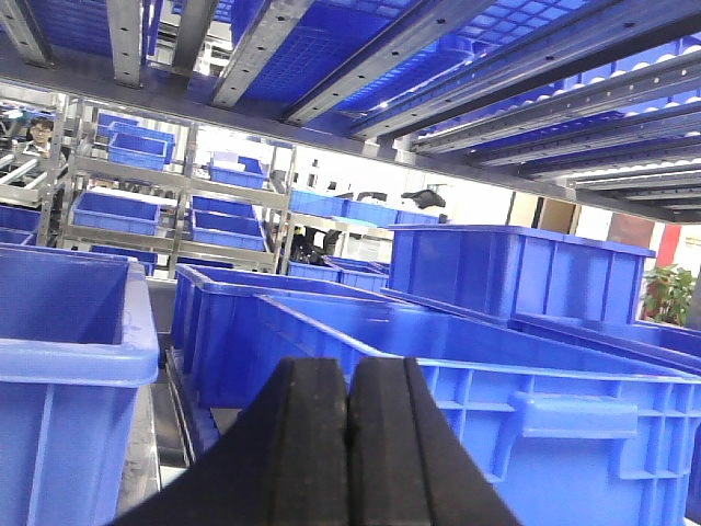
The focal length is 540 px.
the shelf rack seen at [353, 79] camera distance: 31in
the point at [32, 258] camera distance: 24in
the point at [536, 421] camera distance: 14in
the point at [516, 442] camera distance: 15in
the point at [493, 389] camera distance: 15in
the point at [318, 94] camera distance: 36in
